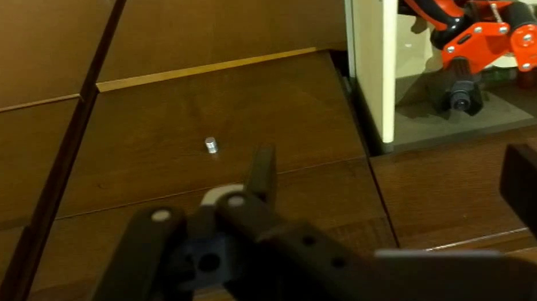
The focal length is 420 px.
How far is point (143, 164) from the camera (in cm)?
50.0
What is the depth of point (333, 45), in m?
0.636
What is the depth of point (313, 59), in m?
0.624
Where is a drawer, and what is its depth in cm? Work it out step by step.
Location: (273, 102)
Edges: (77, 156), (346, 102)
Size in the image = sqrt((346 - 77)^2 + (156 - 102)^2) = 274 px
True size: about 34.3 cm
Distance from the camera = focal length * true size / size in the image = 420 * 34.3 / 274 = 52.6 cm
